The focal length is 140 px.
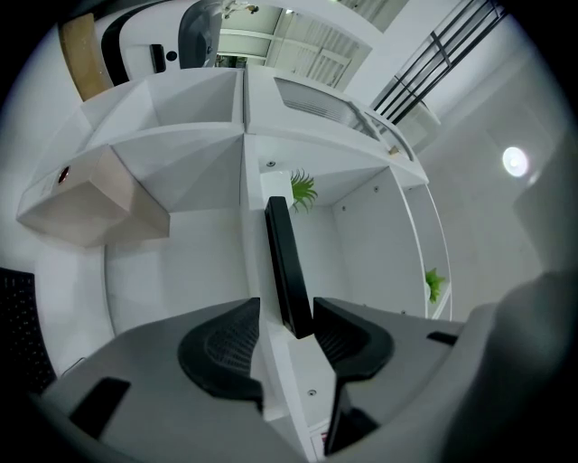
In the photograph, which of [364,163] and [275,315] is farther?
[364,163]

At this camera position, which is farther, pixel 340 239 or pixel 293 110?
pixel 340 239

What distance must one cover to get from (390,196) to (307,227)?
0.795 ft

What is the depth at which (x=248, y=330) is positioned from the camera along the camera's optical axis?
0.079 metres

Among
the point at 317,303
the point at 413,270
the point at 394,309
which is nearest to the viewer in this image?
the point at 317,303

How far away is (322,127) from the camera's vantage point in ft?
0.603

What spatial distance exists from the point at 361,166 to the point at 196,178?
1.074 ft

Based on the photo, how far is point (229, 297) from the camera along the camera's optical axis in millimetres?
326

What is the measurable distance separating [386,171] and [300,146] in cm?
23.6

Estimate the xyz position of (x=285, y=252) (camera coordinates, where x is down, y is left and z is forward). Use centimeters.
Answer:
(1.6, 0.2, 10.4)

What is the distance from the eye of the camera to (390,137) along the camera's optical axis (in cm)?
34.2

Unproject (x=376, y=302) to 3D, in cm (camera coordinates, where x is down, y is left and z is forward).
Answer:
(20.1, -24.8, 32.2)

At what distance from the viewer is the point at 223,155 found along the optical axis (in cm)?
17.1

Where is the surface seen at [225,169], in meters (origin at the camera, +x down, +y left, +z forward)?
(-0.101, 0.103, 0.200)

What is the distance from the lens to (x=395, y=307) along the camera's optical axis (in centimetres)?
26.8

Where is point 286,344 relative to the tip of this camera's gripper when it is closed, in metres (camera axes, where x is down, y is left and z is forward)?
(0.049, 0.009, -0.007)

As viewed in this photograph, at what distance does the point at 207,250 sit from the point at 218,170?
0.765 ft

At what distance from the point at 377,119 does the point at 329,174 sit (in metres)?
0.371

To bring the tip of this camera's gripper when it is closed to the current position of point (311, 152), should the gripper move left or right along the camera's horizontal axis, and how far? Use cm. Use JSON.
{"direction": "right", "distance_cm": 2.9}

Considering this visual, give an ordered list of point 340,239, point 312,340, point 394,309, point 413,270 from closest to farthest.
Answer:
point 413,270, point 394,309, point 312,340, point 340,239

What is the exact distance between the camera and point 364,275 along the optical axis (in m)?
0.364

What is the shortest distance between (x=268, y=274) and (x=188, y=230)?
1.115 feet

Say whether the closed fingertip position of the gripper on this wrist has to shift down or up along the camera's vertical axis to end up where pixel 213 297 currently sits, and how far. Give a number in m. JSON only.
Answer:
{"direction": "down", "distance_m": 0.122}

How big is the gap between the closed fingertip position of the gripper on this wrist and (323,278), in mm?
312

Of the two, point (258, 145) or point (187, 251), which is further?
point (187, 251)

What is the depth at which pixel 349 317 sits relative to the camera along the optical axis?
6.0 cm

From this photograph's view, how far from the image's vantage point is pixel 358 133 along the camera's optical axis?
22.5 centimetres
